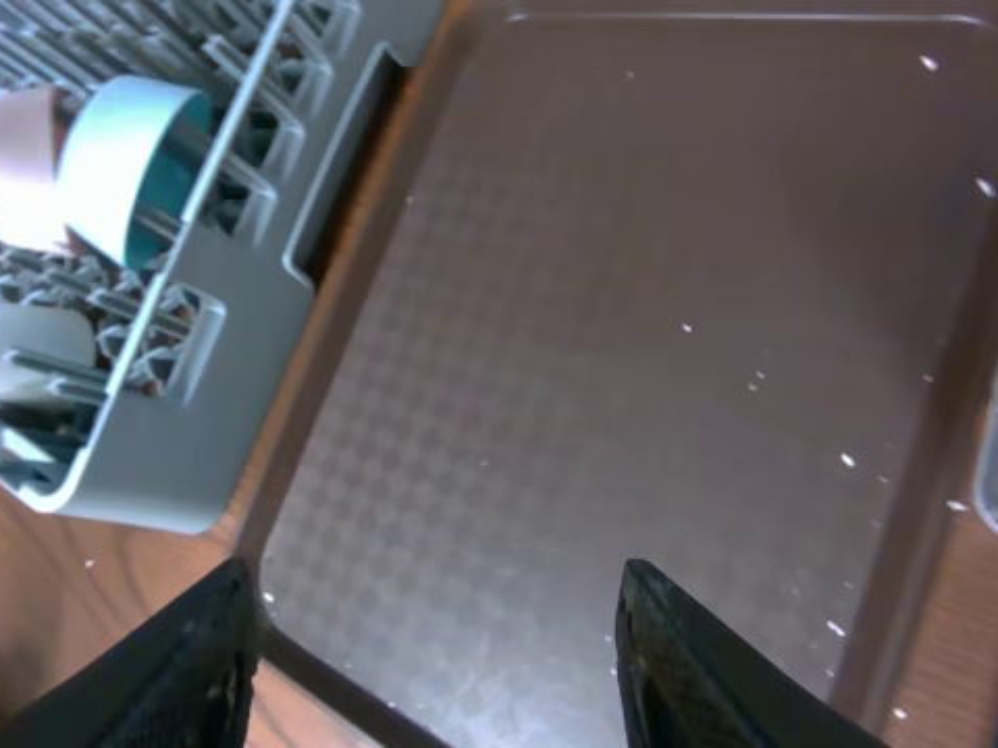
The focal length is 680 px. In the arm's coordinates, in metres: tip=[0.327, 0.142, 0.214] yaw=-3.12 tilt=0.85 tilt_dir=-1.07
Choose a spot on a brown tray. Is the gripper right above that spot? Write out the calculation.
Brown tray: at (653, 366)
Where the gripper would land: (673, 596)
Gap right in the image ≈ 0.001 m
Gap up in the image ≈ 0.099 m
Image right, in the arm's axes = (cos(yaw), sin(yaw)) = (cos(-3.12), sin(-3.12)) = (-1.000, -0.022)
Image up, in the arm's axes = (-sin(yaw), cos(yaw)) = (0.022, -1.000)
Move = gap right * image right + gap up * image up = 0.001 * (-1.000, -0.022) + 0.099 * (0.022, -1.000) = (0.001, -0.099) m
New position = tip + move = (0.327, 0.142) + (0.001, -0.099) = (0.328, 0.043) m
Distance to move = sqrt(0.001^2 + (-0.099)^2) = 0.099 m
Lined up (within 0.02 m)? 0.099 >= 0.02, so no
